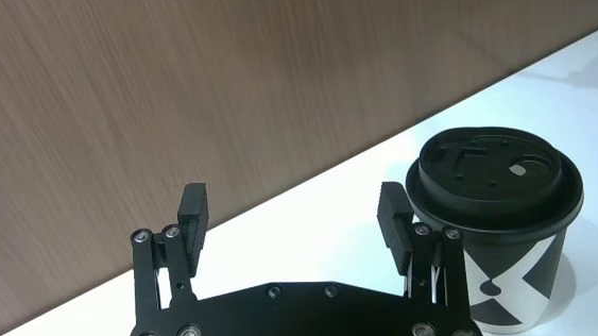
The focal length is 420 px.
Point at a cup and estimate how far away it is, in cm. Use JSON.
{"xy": [497, 183], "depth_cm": 21.5}
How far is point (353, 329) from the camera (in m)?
0.120
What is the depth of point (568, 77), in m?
0.496
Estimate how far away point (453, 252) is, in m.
0.147
